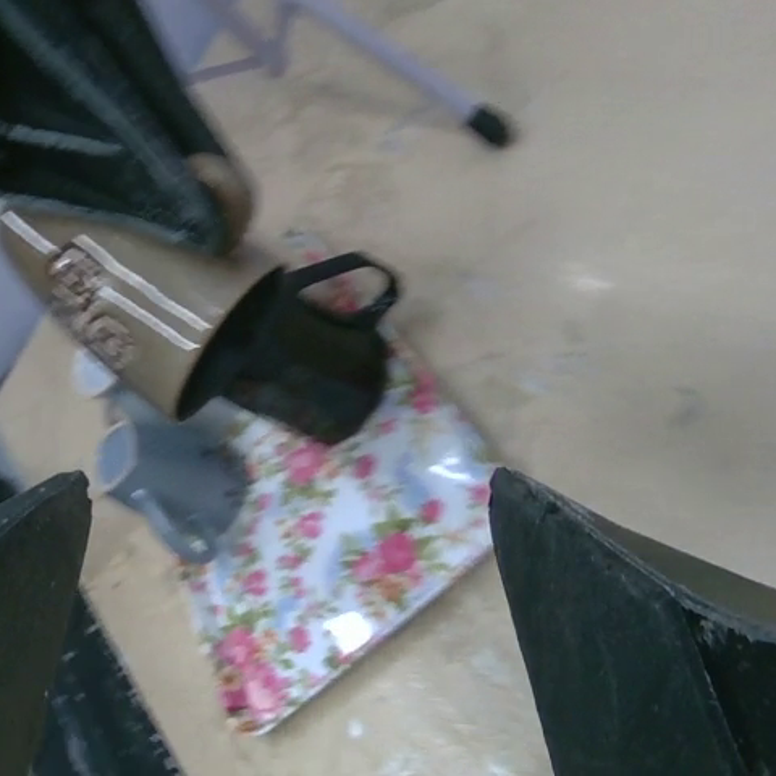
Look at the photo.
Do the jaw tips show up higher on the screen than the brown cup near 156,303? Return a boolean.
False.

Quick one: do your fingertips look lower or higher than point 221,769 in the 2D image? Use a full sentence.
In the 2D image, the fingertips appear higher than point 221,769.

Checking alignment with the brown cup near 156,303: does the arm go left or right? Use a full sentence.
With the gripper as reference, the brown cup near 156,303 sits to the left.

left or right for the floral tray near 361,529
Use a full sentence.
To line up with the floral tray near 361,529, the gripper must shift right.

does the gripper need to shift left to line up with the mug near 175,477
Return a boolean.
true

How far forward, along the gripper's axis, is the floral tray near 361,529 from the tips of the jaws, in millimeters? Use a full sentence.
Looking down the gripper's axis, the fingertips are behind the floral tray near 361,529 by 140 mm.

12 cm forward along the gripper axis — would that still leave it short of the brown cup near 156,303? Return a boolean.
false

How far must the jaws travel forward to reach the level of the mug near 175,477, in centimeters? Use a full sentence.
The forward distance from the fingertips along the tool axis to the mug near 175,477 is 18.0 cm.

